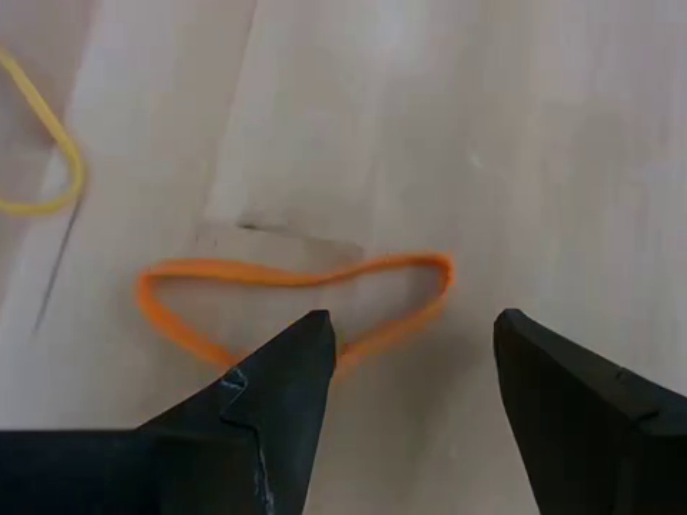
From where the picture was taken, the spot at (249, 203) is about 0.127 meters away.
The camera depth at the spot at (319, 125) is 0.130 meters.
The camera's distance to the spot at (344, 309) comes out to 0.119 meters.
The distance between the lens and the spot at (105, 258) is 0.126 meters.
The spot at (613, 32) lies at roughly 0.130 meters from the camera.
The Euclidean distance from the spot at (337, 309) to the spot at (105, 258) measures 0.063 meters.
Judging by eye, the spot at (225, 100) is 0.133 meters from the camera.
In this image, the depth of the spot at (337, 309) is roughly 0.119 meters.
